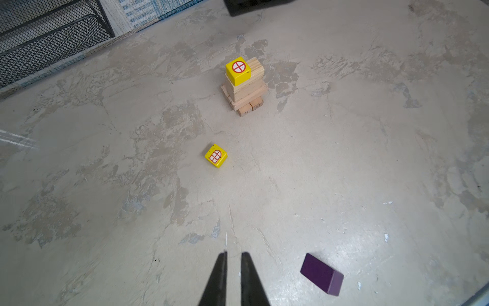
Q: Counting pixel columns from the left edge, does the purple block @ (321, 274) come after the middle column?
A: yes
Q: If the camera image is displayed rotated a half-turn, which side, right or left, would the purple block @ (321, 274) be on relative to the wood block tower?
A: left
Q: Scrolling through this picture from its lower end, which of the purple block @ (321, 274) or the wood block tower do you come across first?
A: the purple block
